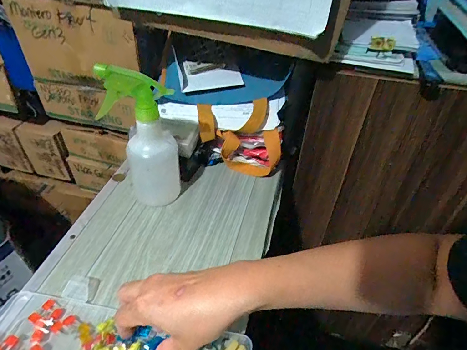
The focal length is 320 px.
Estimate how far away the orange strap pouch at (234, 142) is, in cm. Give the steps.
Edge pixels: (200, 137), (281, 137)
Physical size ≈ 13.6 cm
Size in pixels = 281 − 200 = 81 px
Distance = focal length × physical size ÷ size in pixels = 320 × 13.6 ÷ 81 = 53.7 cm
